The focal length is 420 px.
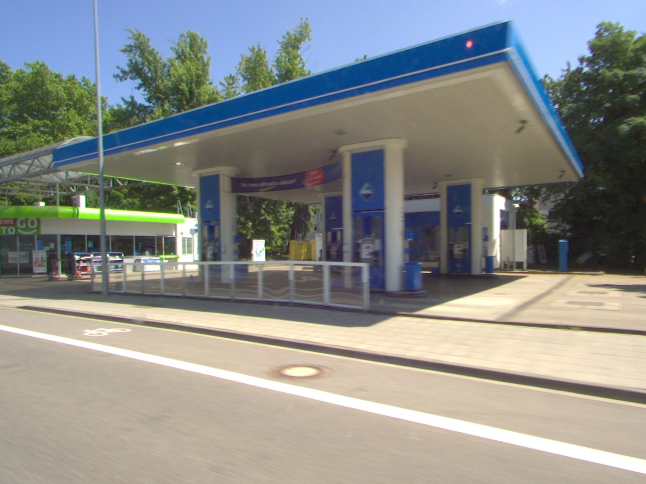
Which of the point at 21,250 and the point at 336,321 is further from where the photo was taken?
the point at 21,250

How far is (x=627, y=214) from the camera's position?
25.0 meters

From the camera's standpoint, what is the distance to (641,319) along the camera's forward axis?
8.49 metres

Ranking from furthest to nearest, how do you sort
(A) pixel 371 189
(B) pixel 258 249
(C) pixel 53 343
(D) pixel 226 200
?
(B) pixel 258 249
(D) pixel 226 200
(A) pixel 371 189
(C) pixel 53 343

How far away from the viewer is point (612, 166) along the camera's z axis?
28294mm

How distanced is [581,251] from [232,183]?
78.6 ft

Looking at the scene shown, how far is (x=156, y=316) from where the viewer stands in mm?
10157

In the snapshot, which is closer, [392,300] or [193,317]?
[193,317]

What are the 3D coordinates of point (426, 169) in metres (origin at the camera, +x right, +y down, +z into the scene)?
(4.48, -3.00, 18.06)

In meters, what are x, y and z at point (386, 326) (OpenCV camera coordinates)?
(1.22, 1.56, 8.05)

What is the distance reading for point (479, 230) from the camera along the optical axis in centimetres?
2037

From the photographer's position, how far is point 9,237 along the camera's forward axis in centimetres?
3124

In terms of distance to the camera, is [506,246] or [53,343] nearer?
[53,343]

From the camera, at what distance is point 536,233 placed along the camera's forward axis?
31651 millimetres

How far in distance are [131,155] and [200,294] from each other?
5328 mm

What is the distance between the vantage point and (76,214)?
2598cm

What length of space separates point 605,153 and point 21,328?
28.1 metres

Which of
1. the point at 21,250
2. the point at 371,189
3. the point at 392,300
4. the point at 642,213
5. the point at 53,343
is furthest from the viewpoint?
the point at 21,250

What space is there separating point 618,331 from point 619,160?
22.0 metres

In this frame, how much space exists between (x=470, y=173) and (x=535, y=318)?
1138cm

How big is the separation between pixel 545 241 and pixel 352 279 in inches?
823

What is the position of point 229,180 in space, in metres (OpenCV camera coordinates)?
(-3.77, -2.39, 17.72)

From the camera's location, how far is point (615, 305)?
10558mm
